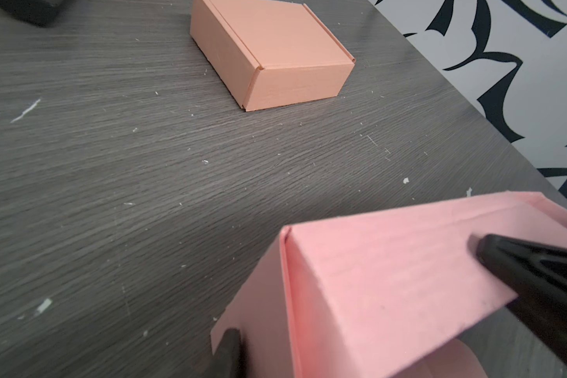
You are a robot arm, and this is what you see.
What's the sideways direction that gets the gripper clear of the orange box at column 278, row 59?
Left.
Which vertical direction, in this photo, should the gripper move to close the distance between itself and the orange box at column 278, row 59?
Up.
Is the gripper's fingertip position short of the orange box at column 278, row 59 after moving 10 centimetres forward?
Yep.
